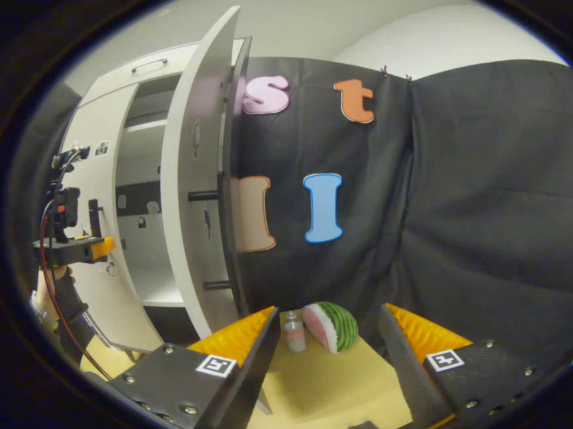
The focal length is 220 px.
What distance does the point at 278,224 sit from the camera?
0.745 meters

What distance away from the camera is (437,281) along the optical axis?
589 mm

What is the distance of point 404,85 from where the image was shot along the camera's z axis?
70.1cm

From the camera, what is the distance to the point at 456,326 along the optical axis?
0.473 m

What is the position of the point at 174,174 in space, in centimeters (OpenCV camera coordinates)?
(-9.2, -3.7, 15.3)

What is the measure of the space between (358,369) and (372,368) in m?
0.047

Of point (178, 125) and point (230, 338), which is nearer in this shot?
point (230, 338)

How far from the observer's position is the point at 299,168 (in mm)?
727

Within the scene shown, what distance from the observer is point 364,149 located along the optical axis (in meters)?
0.759

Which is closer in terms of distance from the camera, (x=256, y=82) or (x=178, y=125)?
(x=178, y=125)

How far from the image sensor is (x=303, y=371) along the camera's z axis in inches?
19.66

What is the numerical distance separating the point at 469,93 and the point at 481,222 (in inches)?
21.58

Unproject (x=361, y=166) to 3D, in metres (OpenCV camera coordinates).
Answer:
(0.286, -0.216, 0.766)

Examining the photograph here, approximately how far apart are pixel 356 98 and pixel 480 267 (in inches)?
33.36

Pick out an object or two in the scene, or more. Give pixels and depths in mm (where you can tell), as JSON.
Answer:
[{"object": "small pink bottle", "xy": [294, 332], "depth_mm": 601}, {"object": "light wooden floor", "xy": [331, 388]}, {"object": "black cloth wall", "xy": [494, 211], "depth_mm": 395}, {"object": "watermelon-slice toy", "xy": [334, 326], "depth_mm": 571}]

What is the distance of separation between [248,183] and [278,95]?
394 millimetres

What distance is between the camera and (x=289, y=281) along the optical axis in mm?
777

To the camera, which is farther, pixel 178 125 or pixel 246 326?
pixel 178 125
